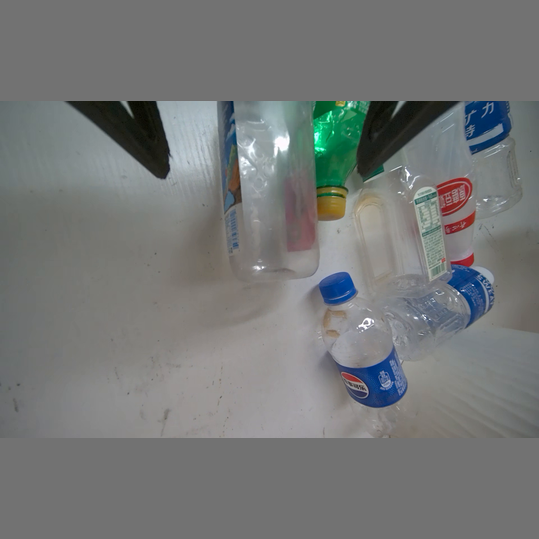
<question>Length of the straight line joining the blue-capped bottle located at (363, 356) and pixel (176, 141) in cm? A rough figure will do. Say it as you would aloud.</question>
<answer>Twenty-three centimetres</answer>
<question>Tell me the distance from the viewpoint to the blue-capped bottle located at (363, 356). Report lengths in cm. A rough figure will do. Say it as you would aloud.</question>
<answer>Seventeen centimetres</answer>
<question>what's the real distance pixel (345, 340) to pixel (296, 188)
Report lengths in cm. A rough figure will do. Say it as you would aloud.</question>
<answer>Thirteen centimetres</answer>
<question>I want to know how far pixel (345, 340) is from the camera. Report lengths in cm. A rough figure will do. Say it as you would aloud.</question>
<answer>Seventeen centimetres</answer>
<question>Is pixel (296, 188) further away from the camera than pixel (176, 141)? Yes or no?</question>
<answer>No</answer>
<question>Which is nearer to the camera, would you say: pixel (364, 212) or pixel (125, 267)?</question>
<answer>Pixel (125, 267)</answer>
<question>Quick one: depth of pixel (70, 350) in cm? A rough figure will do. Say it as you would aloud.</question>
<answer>Fourteen centimetres</answer>
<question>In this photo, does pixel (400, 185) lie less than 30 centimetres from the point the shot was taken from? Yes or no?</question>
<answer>Yes</answer>
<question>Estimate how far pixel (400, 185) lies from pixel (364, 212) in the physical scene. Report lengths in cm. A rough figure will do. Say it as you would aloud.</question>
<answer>Four centimetres</answer>
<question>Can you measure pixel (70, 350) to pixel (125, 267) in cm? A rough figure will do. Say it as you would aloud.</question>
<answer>Seven centimetres</answer>
